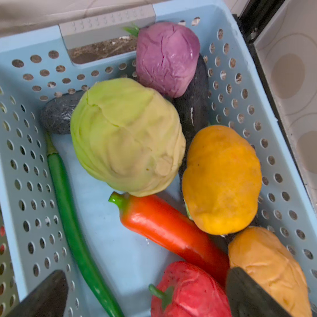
Calculate the gripper-frame translation, excluding approach, that aligns the gripper with the blue basket at pixel <16, 178>.
(a) right 96 millimeters, up 18 millimeters
(b) left 96 millimeters, up 18 millimeters
Answer: (b)
Along the gripper's pointing direction, would the cabbage at pixel <125, 136> lie beyond a 30 millimeters advance?
(a) No
(b) Yes
Answer: (b)
left or right of the gripper, the cabbage at pixel <125, 136>?
(a) left
(b) right
Answer: (a)
How far must the end effector move forward until its tips are level with the blue basket at pixel <16, 178>?
(a) 10 millimeters
(b) 64 millimeters
(c) 34 millimeters
(d) 18 millimeters
Answer: (b)
